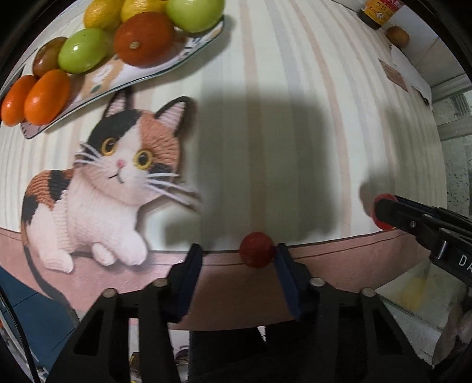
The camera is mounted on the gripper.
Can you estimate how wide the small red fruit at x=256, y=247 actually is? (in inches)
1.0 in
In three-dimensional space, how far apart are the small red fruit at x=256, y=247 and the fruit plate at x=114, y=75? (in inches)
8.1 in
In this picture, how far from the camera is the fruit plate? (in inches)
4.5 in
